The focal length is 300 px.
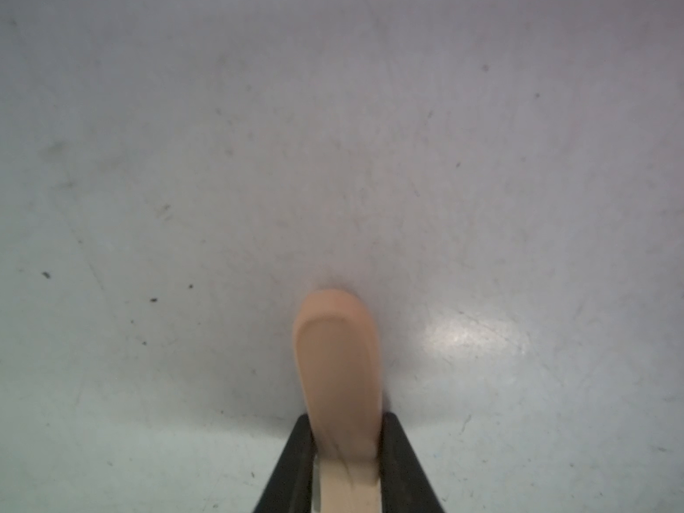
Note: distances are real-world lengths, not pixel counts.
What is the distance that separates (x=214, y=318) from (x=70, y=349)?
0.143 ft

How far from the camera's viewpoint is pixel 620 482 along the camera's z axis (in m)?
0.105

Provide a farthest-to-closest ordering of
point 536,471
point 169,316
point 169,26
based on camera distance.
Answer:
point 536,471
point 169,316
point 169,26

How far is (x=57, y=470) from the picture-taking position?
0.315ft

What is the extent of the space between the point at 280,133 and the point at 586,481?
14.4 centimetres

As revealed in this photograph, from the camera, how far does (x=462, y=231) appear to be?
0.074 metres

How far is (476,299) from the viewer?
80mm

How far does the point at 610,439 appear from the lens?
0.322 ft

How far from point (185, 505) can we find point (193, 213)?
10.0cm

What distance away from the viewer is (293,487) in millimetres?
65

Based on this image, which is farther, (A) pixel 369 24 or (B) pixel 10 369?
(B) pixel 10 369

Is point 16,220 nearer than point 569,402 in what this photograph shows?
Yes

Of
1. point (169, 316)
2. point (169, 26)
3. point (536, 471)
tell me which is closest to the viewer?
point (169, 26)

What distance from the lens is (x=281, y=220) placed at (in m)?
0.072

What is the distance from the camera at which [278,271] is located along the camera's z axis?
0.076 m

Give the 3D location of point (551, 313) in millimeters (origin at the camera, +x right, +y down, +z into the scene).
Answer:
(57, 14, 82)

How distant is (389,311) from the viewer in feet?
0.264

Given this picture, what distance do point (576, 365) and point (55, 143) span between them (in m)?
0.145

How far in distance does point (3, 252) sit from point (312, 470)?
0.098 meters

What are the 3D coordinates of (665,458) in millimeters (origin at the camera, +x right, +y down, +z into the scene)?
(108, 64, 102)

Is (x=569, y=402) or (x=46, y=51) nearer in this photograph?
(x=46, y=51)

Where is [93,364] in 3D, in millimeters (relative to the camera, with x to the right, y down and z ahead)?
(-72, 29, 84)
